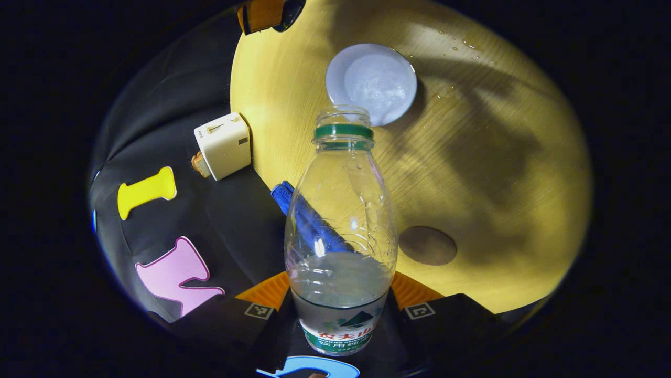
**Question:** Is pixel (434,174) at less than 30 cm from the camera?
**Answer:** Yep.

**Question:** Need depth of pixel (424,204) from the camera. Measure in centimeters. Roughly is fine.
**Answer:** 17 cm.

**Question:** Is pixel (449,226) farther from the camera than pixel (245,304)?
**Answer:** Yep.

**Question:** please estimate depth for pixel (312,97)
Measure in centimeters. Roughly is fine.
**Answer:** 19 cm.

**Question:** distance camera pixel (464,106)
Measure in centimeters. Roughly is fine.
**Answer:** 9 cm.

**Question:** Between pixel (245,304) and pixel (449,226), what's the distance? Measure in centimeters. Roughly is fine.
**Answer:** 20 cm.

